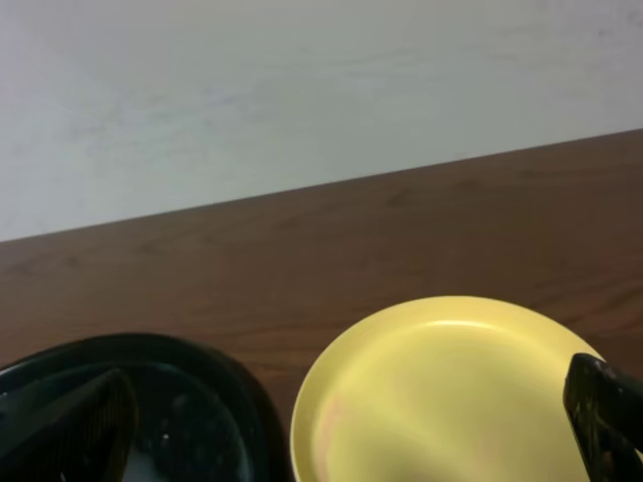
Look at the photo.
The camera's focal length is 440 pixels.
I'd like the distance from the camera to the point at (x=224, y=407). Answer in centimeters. 31.0 cm
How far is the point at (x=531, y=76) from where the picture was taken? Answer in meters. 0.535 m
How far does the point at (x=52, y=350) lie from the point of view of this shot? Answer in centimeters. 40.3 cm
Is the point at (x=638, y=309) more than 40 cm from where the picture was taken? no
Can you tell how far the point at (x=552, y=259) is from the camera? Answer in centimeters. 37.7 cm
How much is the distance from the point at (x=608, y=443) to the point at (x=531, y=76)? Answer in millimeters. 559 mm
